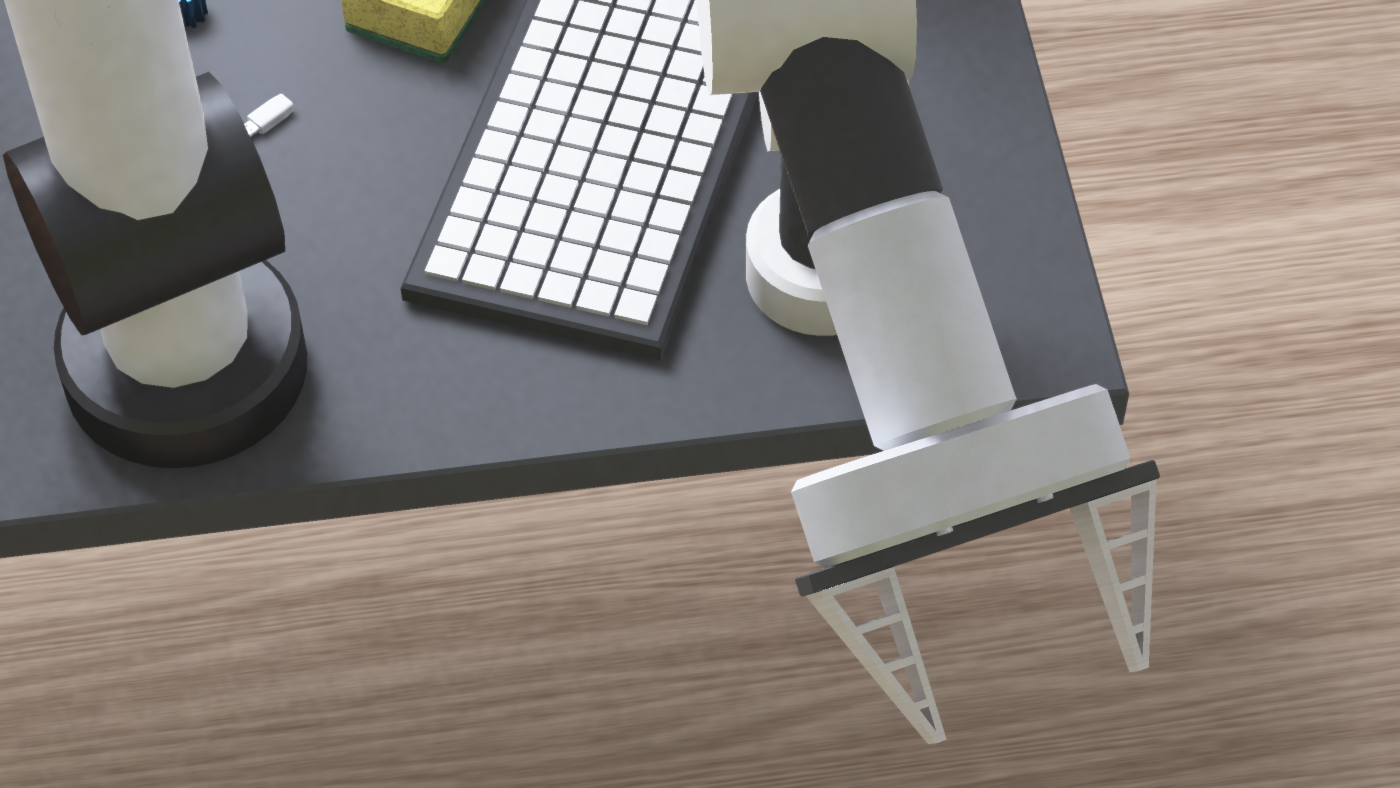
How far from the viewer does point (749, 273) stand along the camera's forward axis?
1396mm

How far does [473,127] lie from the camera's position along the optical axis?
1.46 meters

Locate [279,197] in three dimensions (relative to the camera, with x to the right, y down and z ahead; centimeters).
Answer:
(-20.8, -9.7, 144.7)

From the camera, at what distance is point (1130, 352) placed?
2.28m

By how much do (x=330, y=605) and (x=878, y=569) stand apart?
1.33 m

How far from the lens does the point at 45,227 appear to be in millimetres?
1235

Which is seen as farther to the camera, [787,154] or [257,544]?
[257,544]

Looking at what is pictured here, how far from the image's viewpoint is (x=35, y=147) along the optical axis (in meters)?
1.25

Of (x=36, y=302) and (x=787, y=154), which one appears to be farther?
(x=36, y=302)

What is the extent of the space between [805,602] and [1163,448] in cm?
30.8

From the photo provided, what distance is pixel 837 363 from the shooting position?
138.8cm

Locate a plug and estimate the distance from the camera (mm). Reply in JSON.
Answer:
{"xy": [269, 115], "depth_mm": 1468}

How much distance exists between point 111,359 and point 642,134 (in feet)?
0.94

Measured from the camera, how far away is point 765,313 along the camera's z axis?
139.9cm

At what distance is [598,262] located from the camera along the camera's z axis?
4.599ft

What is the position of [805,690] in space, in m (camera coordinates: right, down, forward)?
(0.076, 0.214, 2.109)

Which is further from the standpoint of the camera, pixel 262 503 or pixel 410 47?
pixel 410 47

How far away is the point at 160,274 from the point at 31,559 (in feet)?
3.19
